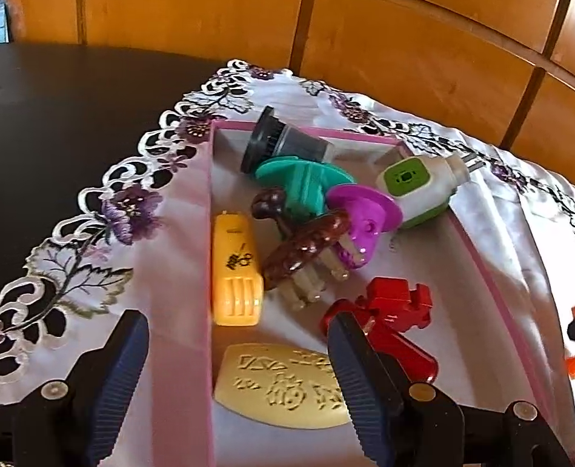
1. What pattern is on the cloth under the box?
The cloth has a dark floral pattern with curling vines on a pale background.
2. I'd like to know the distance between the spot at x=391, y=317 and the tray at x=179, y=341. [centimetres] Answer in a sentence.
Taking depth into account, the spot at x=391, y=317 and the tray at x=179, y=341 are 12.2 cm apart.
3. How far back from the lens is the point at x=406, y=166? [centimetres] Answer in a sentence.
The camera depth at the point at x=406, y=166 is 28.7 cm.
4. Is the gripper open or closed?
The gripper is open, with its fingers spread apart.
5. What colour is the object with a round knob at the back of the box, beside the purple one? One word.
Green
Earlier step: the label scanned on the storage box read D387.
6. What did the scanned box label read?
It read D387.
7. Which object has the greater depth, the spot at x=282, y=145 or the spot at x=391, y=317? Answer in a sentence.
In this photo, of the spot at x=282, y=145 and the spot at x=391, y=317, the more distant one is the spot at x=282, y=145.
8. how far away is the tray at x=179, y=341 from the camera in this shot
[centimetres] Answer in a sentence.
The image puts the tray at x=179, y=341 at a depth of 19.3 cm.
